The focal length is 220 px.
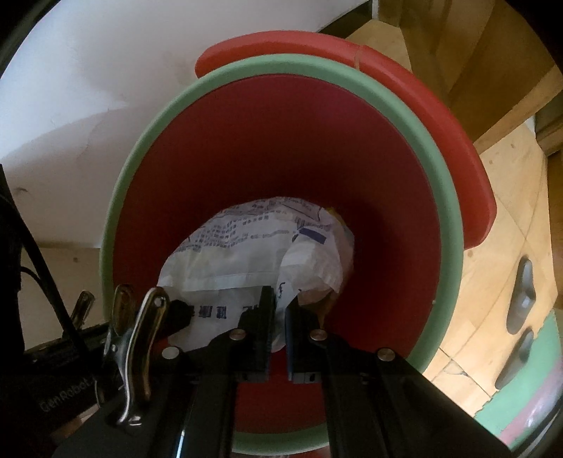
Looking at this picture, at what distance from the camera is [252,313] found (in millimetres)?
99

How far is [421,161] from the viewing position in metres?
0.099

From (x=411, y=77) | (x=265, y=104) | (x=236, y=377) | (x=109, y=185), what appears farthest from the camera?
(x=109, y=185)

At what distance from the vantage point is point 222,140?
15.2 centimetres

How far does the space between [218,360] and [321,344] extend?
3.8cm

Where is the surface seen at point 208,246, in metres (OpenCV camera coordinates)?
(-0.049, 0.006, 0.141)

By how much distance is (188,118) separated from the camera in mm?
134

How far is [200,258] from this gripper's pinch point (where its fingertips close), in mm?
60

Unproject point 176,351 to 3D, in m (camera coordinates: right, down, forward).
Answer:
(-0.039, 0.042, 0.065)

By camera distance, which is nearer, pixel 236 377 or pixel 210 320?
pixel 236 377

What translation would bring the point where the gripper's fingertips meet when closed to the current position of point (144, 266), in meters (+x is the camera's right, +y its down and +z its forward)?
(-0.118, -0.012, 0.027)

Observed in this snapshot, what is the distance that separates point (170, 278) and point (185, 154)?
0.317ft

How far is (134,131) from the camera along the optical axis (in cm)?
32.8

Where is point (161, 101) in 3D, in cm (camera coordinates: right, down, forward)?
(-24.8, -28.0, 32.9)

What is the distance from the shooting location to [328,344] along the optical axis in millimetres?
74

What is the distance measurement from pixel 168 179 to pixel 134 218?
0.043 meters

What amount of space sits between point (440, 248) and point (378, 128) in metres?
0.079

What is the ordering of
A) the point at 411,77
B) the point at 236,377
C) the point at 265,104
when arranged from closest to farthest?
the point at 236,377
the point at 411,77
the point at 265,104

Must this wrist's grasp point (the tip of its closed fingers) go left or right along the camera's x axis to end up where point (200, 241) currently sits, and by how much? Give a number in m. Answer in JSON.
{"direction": "left", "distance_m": 0.058}

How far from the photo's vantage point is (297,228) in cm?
13.0

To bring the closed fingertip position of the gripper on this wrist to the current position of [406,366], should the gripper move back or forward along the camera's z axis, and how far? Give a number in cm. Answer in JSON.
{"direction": "back", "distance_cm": 7.2}

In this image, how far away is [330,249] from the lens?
0.125 meters

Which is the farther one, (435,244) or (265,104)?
(265,104)

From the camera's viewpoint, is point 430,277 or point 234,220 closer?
point 430,277

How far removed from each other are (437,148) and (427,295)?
0.082m

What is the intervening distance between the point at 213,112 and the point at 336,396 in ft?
0.579

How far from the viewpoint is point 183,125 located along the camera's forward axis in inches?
5.36
